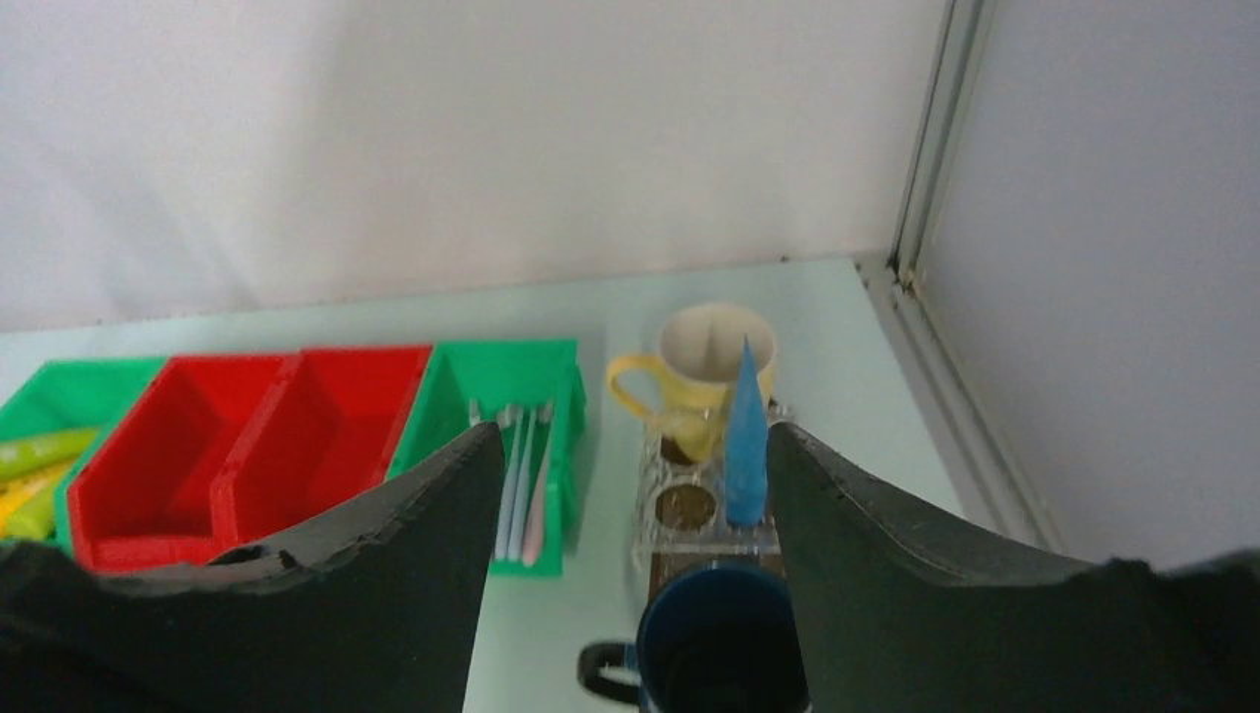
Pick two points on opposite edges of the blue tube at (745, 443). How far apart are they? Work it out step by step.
Physical span ≈ 10.3 cm
Opposite edges: (744, 528), (748, 343)
Span in pixels = √((748 − 744)² + (528 − 343)²) = 185 px
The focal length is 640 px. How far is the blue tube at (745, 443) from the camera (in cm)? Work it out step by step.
Distance from the camera = focal length × physical span / span in pixels = 640 × 10.3 / 185 = 35.6 cm
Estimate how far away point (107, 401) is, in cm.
57.8
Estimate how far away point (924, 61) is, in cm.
57.8
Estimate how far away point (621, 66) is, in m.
0.572
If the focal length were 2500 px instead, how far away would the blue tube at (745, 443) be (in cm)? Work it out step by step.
Distance from the camera = focal length × physical span / span in pixels = 2500 × 10.3 / 185 = 139.2 cm
